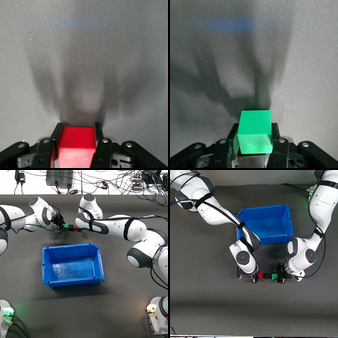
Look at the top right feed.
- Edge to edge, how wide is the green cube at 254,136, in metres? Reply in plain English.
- The real-world width of the green cube at 254,136 is close to 0.034 m.
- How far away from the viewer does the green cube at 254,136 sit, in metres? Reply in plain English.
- The green cube at 254,136 appears at a camera distance of 0.131 m.
